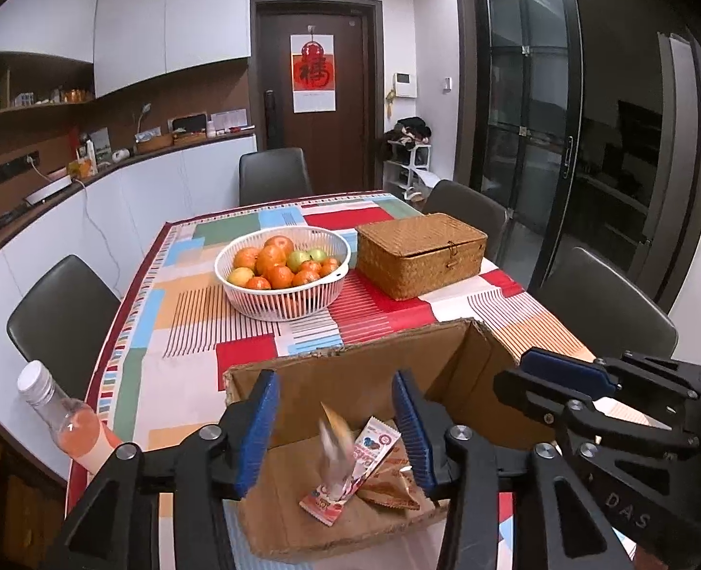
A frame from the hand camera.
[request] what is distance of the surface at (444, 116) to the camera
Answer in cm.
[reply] ~180.3 centimetres.
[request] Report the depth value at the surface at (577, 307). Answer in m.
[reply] ~0.543 metres.
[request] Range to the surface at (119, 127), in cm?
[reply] ~140.2 centimetres.
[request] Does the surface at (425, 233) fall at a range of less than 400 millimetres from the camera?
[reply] No.
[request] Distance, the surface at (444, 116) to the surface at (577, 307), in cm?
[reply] ~178.2 centimetres.
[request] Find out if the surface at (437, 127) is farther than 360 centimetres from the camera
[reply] No.
